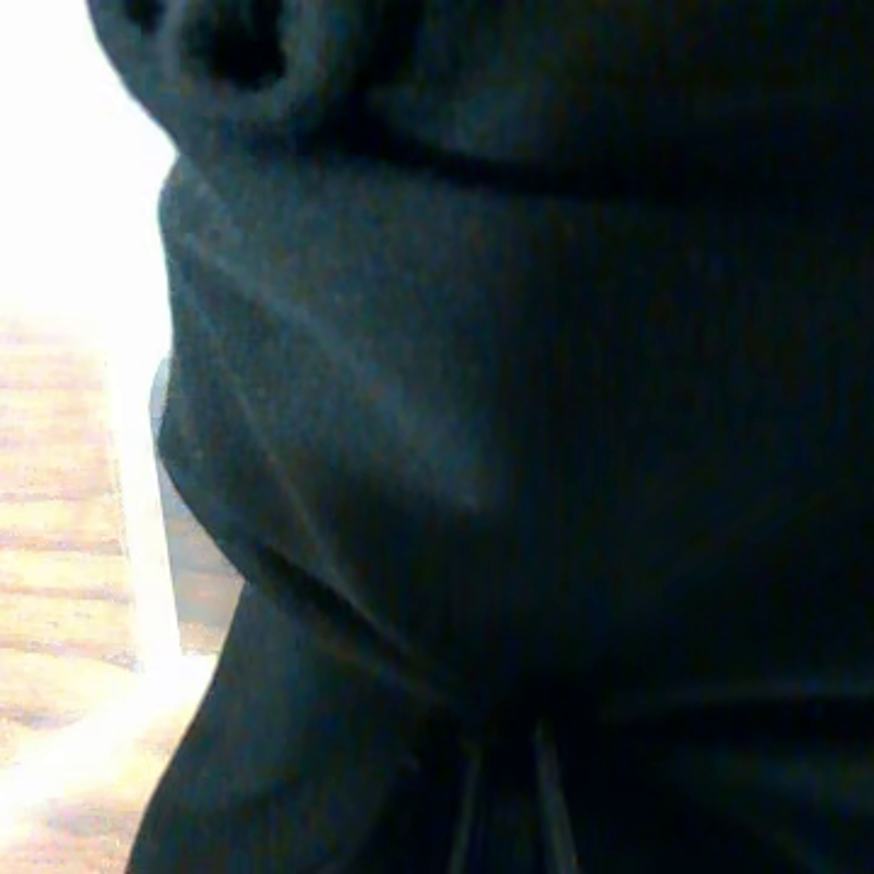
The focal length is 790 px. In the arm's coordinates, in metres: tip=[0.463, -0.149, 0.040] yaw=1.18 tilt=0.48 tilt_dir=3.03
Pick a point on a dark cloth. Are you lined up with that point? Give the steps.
Dark cloth: pixel (734, 365)
Spot straight below the gripper: (527, 630)
Offset right in the picture ≈ 0.034 m
Offset up in the picture ≈ 0.046 m
Picture right, in the arm's axes = (cos(yaw), sin(yaw)) = (cos(1.18), sin(1.18)) = (0.381, 0.925)
Picture up, in the arm's axes = (-sin(yaw), cos(yaw)) = (-0.925, 0.381)
Move = offset right * picture right + offset up * picture up = 0.034 * (0.381, 0.925) + 0.046 * (-0.925, 0.381) = (-0.030, 0.049) m
New position = tip + move = (0.463, -0.149) + (-0.030, 0.049) = (0.433, -0.100) m
Length of the move = sqrt((-0.030)^2 + 0.049^2) = 0.057 m
Lined up (within 0.02 m)? 0.057 >= 0.02, so no
